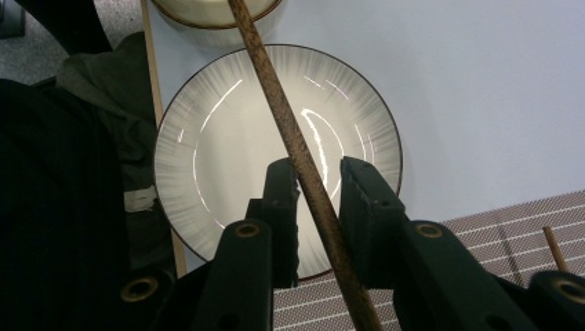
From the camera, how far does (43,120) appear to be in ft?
0.966

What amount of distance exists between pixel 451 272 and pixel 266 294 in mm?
37

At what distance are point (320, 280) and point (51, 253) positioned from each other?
0.234m

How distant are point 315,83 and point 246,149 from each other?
0.266 ft

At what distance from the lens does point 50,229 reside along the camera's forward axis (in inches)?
10.35

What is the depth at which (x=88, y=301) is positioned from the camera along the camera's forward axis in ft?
0.881

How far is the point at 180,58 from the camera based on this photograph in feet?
0.936

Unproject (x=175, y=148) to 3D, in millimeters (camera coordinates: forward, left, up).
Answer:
(230, 89, 13)

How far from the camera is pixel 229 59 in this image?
0.789ft

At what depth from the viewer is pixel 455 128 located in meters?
0.271

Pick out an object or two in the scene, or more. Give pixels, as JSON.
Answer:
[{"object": "stick", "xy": [276, 90]}]

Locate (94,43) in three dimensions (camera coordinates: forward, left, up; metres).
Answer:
(0.477, 0.316, 0.195)

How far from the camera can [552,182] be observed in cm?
26.0

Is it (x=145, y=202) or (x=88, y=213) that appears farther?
(x=145, y=202)

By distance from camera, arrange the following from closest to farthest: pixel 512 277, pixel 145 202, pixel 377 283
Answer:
pixel 377 283, pixel 512 277, pixel 145 202

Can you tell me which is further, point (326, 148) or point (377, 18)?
point (377, 18)

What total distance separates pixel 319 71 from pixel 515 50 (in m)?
0.208

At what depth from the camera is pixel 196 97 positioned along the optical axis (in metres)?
0.238
